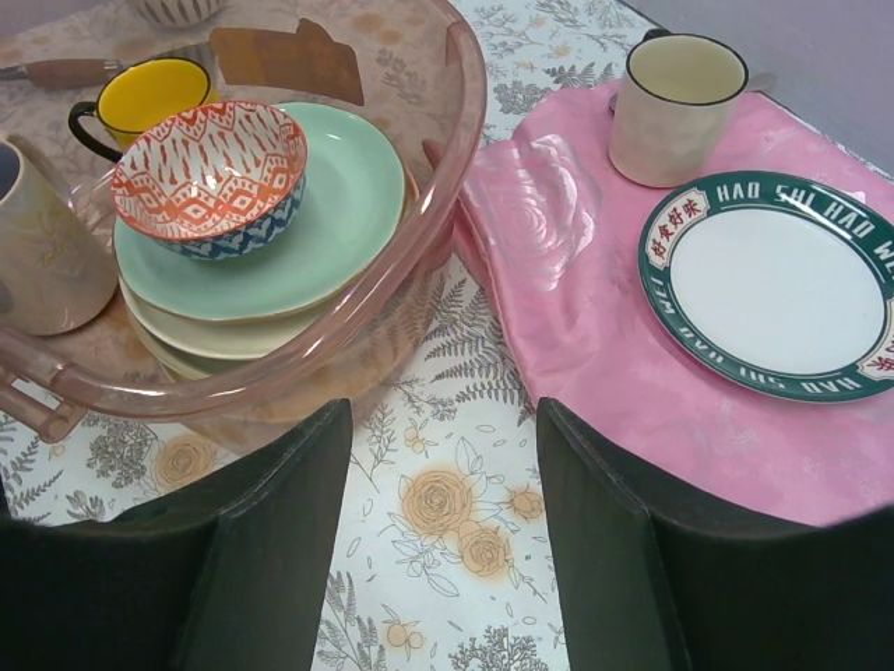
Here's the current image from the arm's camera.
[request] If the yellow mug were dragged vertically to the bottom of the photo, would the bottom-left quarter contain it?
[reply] Yes.
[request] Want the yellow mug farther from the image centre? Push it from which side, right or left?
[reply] Right.
